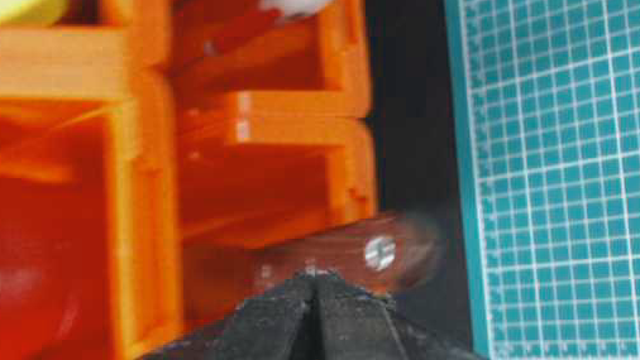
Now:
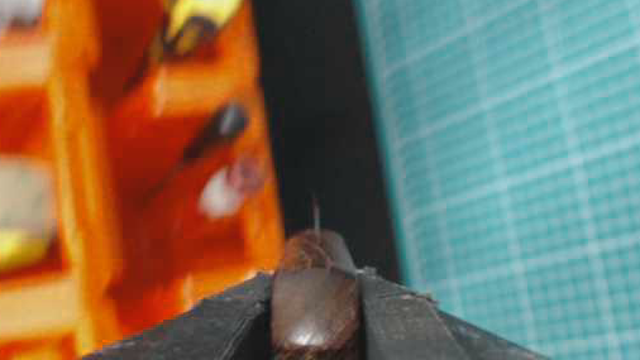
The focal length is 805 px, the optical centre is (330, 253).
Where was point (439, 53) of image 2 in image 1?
out of view
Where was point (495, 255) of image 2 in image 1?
[569, 156]
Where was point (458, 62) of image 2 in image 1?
out of view
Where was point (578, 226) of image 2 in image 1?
out of view
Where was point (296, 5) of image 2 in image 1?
out of view
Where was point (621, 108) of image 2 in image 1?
out of view
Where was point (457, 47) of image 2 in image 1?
out of view
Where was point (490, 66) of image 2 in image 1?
out of view
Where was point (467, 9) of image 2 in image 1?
out of view
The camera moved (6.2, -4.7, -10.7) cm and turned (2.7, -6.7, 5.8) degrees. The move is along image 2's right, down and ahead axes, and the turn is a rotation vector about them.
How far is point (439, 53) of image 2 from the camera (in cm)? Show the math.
In image 1: out of view, so can't triangulate
Estimated depth ≈ 53.6 cm
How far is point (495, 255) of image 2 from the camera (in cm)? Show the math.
In image 1: (569, 156)
Lens distortion: small
With the camera's turn undone = (569, 156) rotated by (-2.7, 6.7, -5.8) degrees = (664, 162)
Parallax in x = 664 − 495 = 169 px
Pixels from centre = 664 − 330 = 334 px
Depth = (focal length × move right − pixels from centre × move ahead) / parallax = (805 × 6.2 − 334 × (-10.7)) / 169 = (4991 − (-3573.8)) / 169 = 8564.8 / 169 = 50.7 cm
